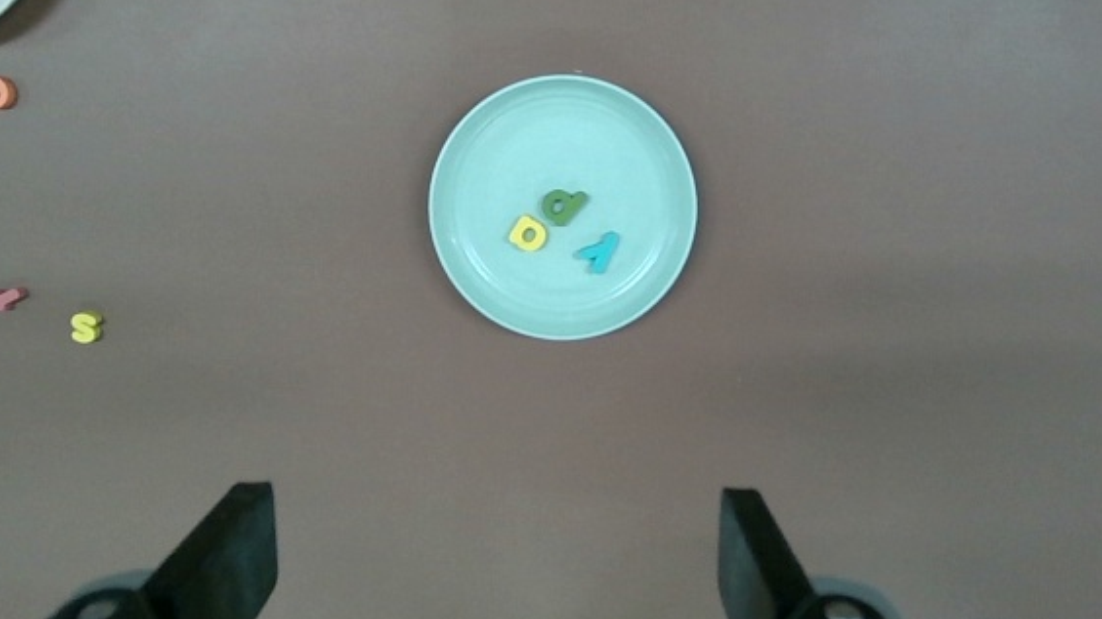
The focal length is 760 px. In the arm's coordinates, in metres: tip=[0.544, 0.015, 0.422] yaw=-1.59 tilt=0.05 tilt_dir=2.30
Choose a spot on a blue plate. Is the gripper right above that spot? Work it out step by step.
Blue plate: at (555, 264)
Going straight down, the gripper lands at: (552, 226)
Gap right in the picture ≈ 0.003 m
Gap up in the picture ≈ -0.030 m
Picture right, in the arm's axes = (cos(yaw), sin(yaw)) = (cos(-1.59), sin(-1.59)) = (-0.019, -1.000)
Picture up, in the arm's axes = (-sin(yaw), cos(yaw)) = (1.000, -0.019)
Move = gap right × picture right + gap up × picture up = 0.003 × (-0.019, -1.000) + (-0.030) × (1.000, -0.019) = (-0.030, -0.002) m
New position = tip + move = (0.544, 0.015) + (-0.030, -0.002) = (0.514, 0.013) m
Distance to move = √((-0.030)² + (-0.002)²) = 0.030 m
Lined up (within 0.02 m)? 0.030 ≥ 0.02, so no
